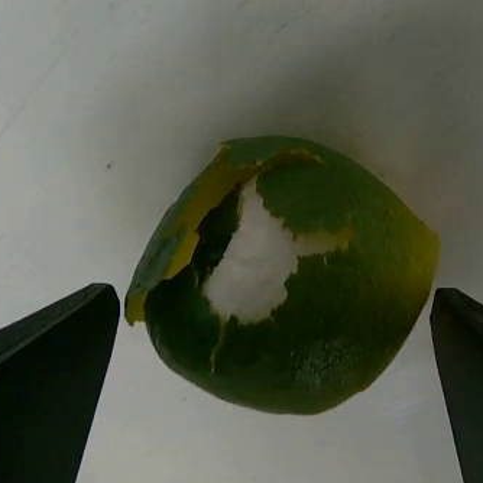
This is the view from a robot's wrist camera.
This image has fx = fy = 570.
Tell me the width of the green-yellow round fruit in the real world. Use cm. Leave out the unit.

6.3

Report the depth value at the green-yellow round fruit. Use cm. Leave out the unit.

12.3

